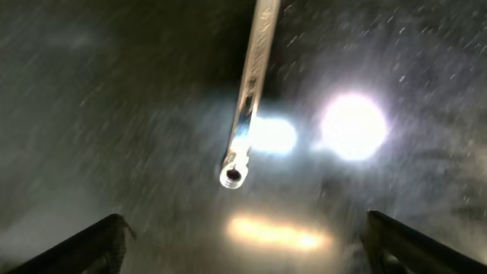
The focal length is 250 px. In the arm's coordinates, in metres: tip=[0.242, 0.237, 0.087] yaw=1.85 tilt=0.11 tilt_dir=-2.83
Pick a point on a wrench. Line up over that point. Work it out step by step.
Wrench: at (251, 84)
Going straight down, the gripper lands at: (246, 150)
Gap right in the image: about 0.003 m
Gap up in the image: about 0.045 m
Image right, in the arm's axes = (cos(yaw), sin(yaw)) = (cos(1.85), sin(1.85)) = (-0.276, 0.961)
Image up, in the arm's axes = (-sin(yaw), cos(yaw)) = (-0.961, -0.276)
Move = gap right * image right + gap up * image up = 0.003 * (-0.276, 0.961) + 0.045 * (-0.961, -0.276) = (-0.044, -0.010) m
Target = tip + move = (0.242, 0.237) + (-0.044, -0.010) = (0.198, 0.227) m
Length of the move = sqrt((-0.044)^2 + (-0.010)^2) = 0.045 m
Lined up before moving (within 0.02 m)? 0.045 >= 0.02, so no
